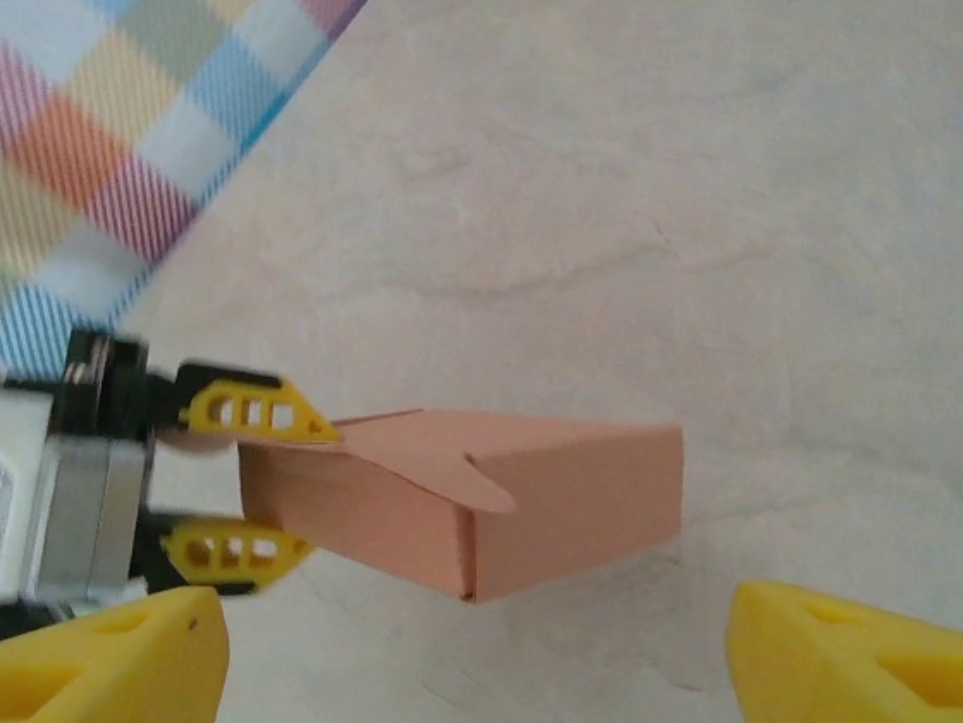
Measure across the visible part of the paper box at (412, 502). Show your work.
True span ≈ 17.0 cm
Edge pixels: (244, 493), (680, 518)
Span in the image = √((680 - 244)² + (518 - 493)²) = 437 px
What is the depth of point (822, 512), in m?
0.296
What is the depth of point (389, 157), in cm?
60.0
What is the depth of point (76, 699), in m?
0.064
